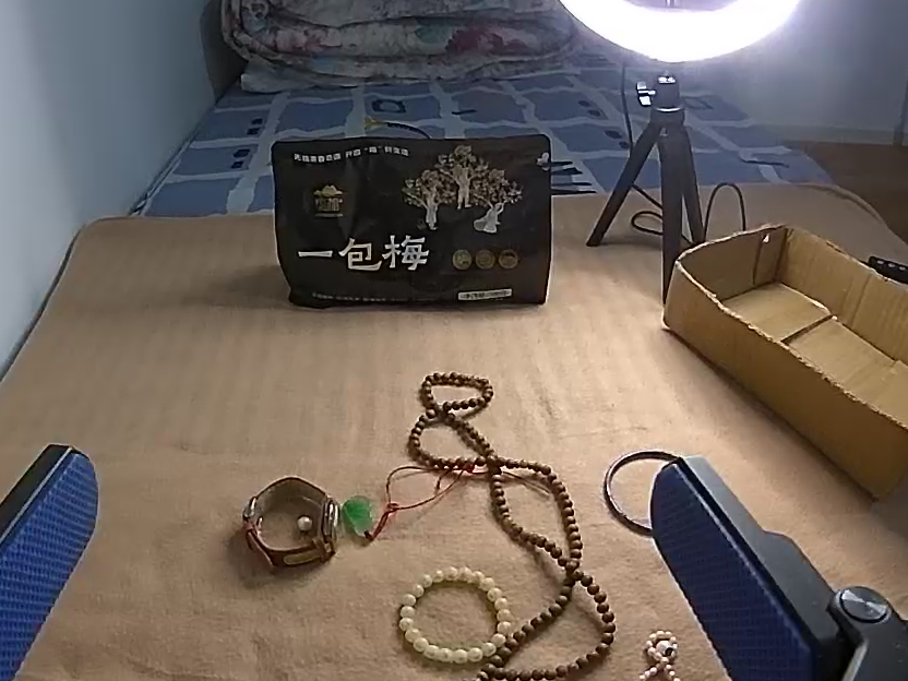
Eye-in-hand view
For the black snack bag at <373, 219>, the width is 142 mm.
From the lens, the tripod at <682, 219> is about 560 mm away.
From one end to the other, the black snack bag at <373, 219> is roughly 233 mm.
As far as I can tell, the box at <840, 347> is 469 mm from the camera.
